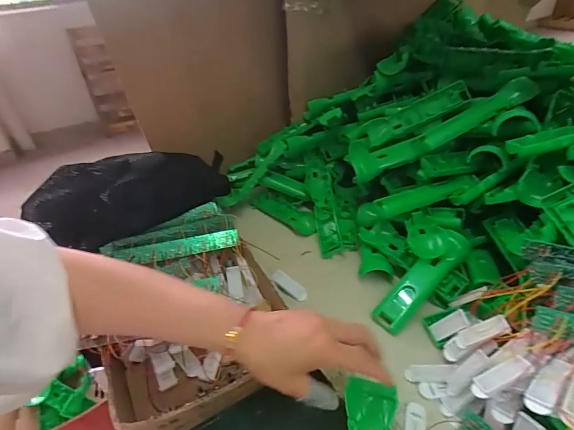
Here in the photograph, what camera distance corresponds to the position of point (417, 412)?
36.8cm

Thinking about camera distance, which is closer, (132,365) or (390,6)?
(132,365)

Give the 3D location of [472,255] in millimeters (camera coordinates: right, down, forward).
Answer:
(263, 58, 501)

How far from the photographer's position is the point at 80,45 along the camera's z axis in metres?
1.303

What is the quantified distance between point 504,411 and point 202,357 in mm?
318

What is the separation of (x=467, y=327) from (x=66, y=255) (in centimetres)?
41.3

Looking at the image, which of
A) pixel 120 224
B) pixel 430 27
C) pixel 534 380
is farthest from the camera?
pixel 430 27

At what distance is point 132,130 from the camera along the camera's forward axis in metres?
1.901

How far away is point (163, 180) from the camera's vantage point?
500 mm

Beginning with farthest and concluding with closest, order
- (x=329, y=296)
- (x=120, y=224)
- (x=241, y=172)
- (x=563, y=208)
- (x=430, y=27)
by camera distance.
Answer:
(x=241, y=172)
(x=430, y=27)
(x=329, y=296)
(x=120, y=224)
(x=563, y=208)

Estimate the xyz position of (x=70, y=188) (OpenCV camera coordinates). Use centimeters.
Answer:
(-27.3, -3.4, 44.3)

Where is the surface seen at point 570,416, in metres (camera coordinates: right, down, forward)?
(0.225, 0.159, 0.280)

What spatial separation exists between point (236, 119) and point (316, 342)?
36.08 inches

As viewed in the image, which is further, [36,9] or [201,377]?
[36,9]

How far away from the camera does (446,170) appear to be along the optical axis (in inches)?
19.38

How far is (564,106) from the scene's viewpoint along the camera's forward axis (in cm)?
42.3

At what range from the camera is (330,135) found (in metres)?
0.642

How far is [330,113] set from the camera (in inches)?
22.32

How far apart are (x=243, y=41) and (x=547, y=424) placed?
0.768 metres

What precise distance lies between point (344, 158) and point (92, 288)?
478mm

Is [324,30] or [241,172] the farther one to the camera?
[241,172]

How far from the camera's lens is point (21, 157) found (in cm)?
149.9

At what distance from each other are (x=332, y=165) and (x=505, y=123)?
0.918 feet
